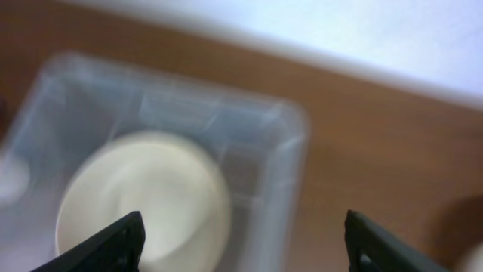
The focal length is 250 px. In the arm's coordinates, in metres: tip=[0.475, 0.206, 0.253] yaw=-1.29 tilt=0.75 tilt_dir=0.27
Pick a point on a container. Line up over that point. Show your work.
Container: at (98, 100)
Spot straight below the gripper: (237, 220)
Offset right in the picture ≈ -0.185 m
Offset up in the picture ≈ 0.147 m
Picture right, in the arm's axes = (cos(yaw), sin(yaw)) = (cos(-1.29), sin(-1.29)) = (0.277, -0.961)
Picture up, in the arm's axes = (-sin(yaw), cos(yaw)) = (0.961, 0.277)
Move = offset right × picture right + offset up × picture up = -0.185 × (0.277, -0.961) + 0.147 × (0.961, 0.277) = (0.090, 0.219) m
New position = tip + move = (0.475, 0.206) + (0.090, 0.219) = (0.565, 0.425) m
Distance to move = √(0.090² + 0.219²) = 0.237 m
Lined up to begin with (within 0.02 m)? 0.237 ≥ 0.02, so no
